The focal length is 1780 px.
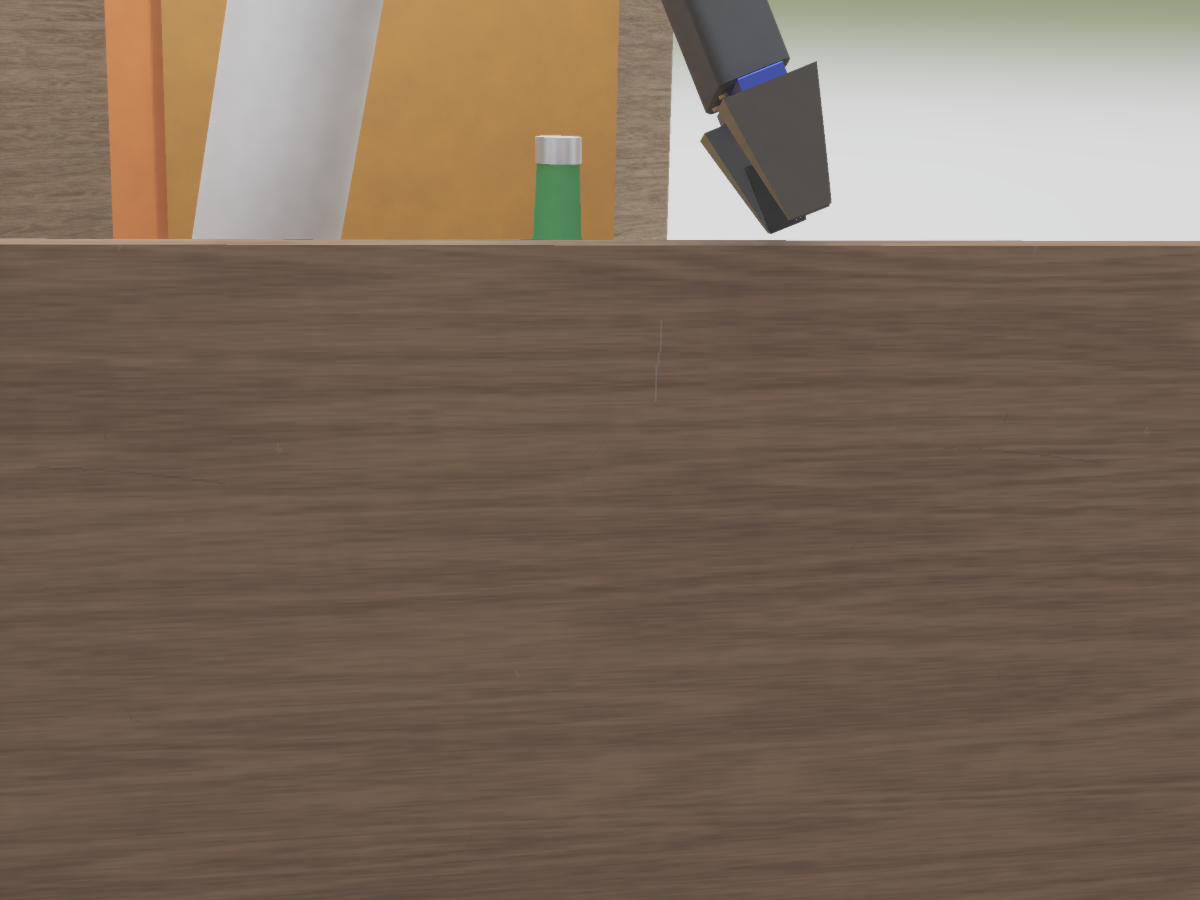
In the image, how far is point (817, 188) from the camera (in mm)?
635

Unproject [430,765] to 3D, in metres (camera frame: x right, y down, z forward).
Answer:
(-0.067, 0.125, 0.709)

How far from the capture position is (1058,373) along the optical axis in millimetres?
724

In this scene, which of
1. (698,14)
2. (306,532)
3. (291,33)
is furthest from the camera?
(291,33)

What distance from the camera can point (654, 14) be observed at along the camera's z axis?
252.00 inches

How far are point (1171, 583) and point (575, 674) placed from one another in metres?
0.26

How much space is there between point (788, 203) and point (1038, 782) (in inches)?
11.39

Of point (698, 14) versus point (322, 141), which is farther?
point (322, 141)

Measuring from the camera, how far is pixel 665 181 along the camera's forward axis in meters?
6.61

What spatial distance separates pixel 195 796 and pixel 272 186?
27.9 cm

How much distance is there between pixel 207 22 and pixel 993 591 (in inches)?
79.26

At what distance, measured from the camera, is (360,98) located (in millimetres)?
819

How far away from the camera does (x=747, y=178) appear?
2.333 feet

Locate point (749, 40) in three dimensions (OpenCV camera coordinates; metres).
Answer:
(0.053, -0.146, 0.634)

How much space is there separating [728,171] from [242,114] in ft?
0.76

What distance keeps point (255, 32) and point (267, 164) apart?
58 mm

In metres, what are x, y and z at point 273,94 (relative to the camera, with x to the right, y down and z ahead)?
(-0.145, -0.158, 0.793)

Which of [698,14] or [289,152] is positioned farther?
[289,152]

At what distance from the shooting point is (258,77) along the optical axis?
79.1 cm

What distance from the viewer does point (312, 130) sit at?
80.3 cm

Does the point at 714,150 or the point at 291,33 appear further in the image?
the point at 291,33

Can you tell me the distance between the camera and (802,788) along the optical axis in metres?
0.74

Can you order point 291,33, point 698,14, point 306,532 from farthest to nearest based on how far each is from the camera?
point 291,33 → point 306,532 → point 698,14
